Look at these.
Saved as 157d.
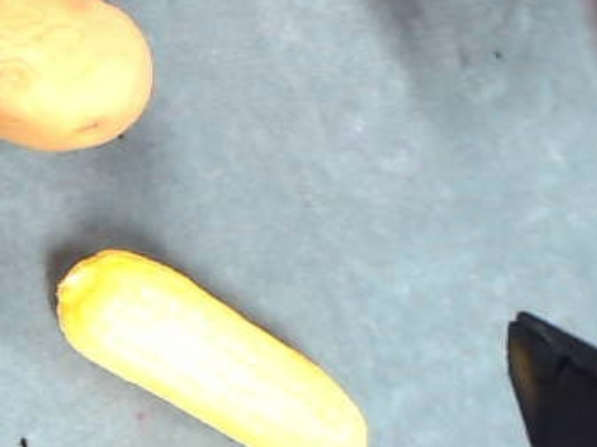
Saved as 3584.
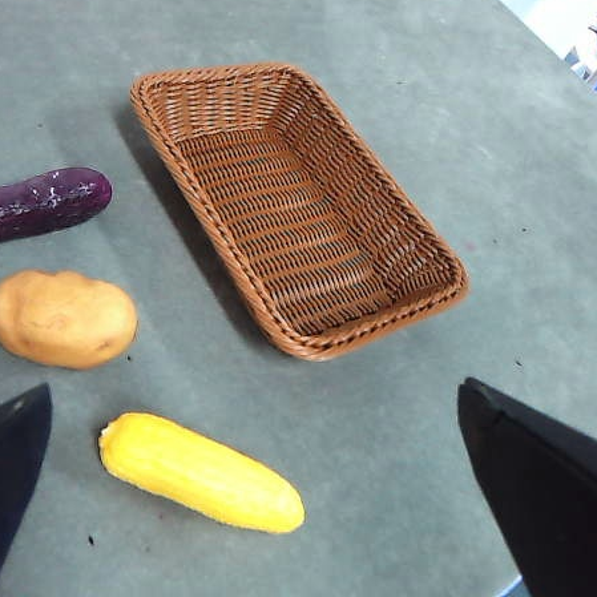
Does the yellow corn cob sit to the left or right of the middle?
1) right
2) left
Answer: 2
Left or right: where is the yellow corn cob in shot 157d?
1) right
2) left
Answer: 2
